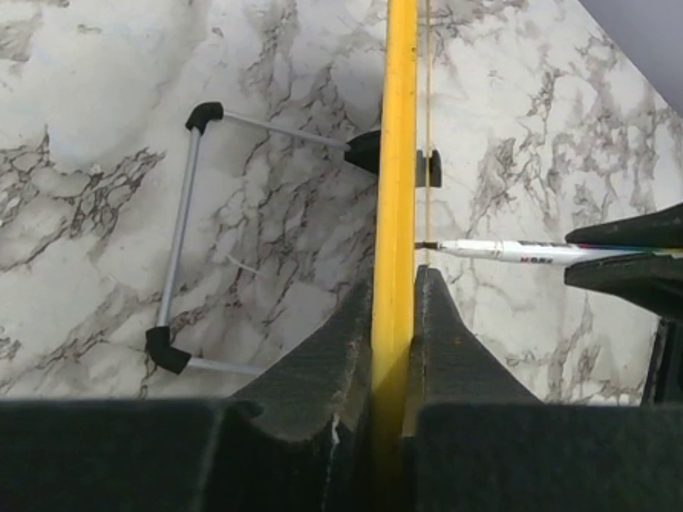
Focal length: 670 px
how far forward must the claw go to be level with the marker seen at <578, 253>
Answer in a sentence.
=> The forward offset of the marker seen at <578, 253> from the gripper's fingertips along the gripper's axis is 9.2 centimeters.
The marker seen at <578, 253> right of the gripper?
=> yes
